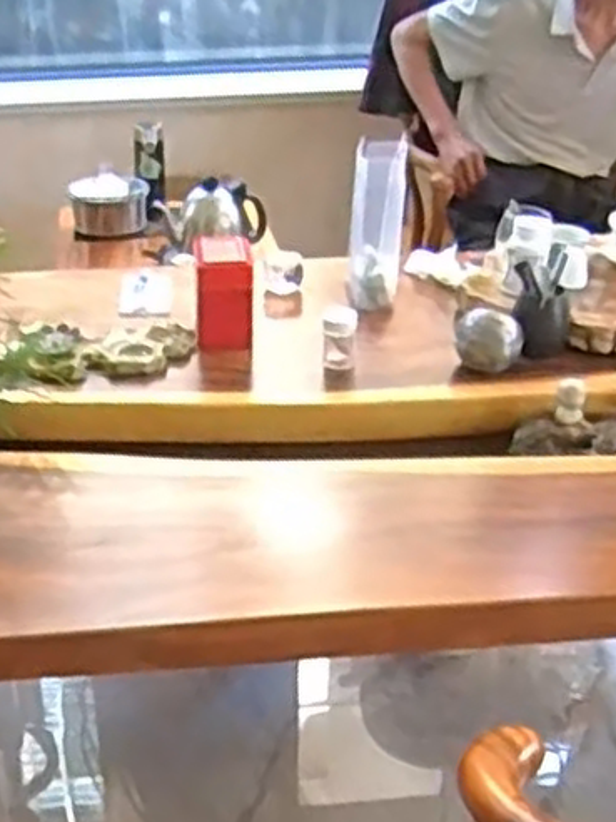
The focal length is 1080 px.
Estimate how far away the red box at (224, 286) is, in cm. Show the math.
Opposite edges: (223, 235), (226, 350)
Actual size ≈ 16.7 cm
Size in the image = sqrt((226 - 223)^2 + (350 - 235)^2) = 115 px
Depth = focal length * actual size / size in the image = 1080 * 16.7 / 115 = 156.8 cm
